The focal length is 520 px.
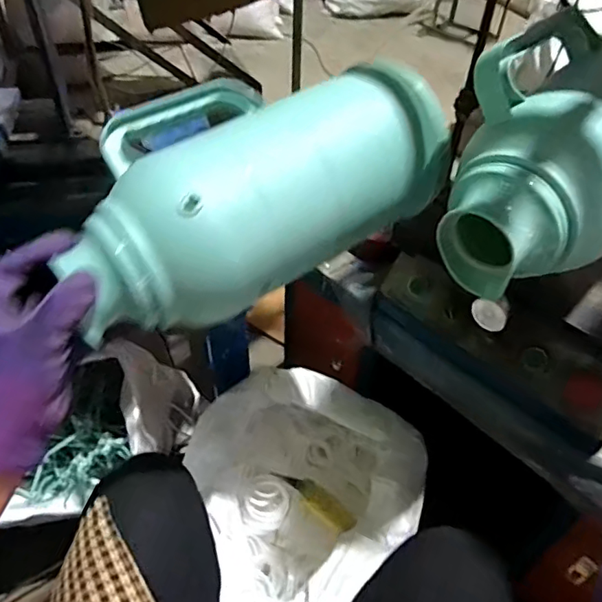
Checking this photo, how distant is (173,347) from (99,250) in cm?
118.3

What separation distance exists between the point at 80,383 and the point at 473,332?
0.727 metres

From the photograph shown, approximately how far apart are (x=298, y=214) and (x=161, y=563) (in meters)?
0.380

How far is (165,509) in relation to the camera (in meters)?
0.553

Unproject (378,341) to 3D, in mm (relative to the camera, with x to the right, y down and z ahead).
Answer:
(120, 64, 816)

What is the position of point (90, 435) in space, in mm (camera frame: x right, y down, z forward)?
(-356, 227, 886)

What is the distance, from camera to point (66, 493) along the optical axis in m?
0.864

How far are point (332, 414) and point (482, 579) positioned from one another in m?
0.366

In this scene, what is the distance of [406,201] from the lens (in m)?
0.494

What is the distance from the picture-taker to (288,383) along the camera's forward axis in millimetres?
850

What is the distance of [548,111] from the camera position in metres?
0.399

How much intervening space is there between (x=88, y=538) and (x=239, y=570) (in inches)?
8.72

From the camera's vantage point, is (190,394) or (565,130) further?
(190,394)

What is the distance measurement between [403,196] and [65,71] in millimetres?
753

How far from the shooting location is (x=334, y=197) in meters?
0.433

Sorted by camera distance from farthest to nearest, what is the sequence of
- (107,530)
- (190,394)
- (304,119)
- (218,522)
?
(190,394) > (218,522) > (107,530) > (304,119)

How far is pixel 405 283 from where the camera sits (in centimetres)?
76.5

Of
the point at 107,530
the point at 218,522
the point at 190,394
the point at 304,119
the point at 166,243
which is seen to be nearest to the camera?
the point at 166,243

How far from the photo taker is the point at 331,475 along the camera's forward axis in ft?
2.853

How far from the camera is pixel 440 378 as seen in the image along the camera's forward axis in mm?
765

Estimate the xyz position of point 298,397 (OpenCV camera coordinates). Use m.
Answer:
(-0.004, 0.158, 0.856)

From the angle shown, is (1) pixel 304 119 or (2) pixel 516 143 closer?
(2) pixel 516 143

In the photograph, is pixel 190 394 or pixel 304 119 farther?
pixel 190 394
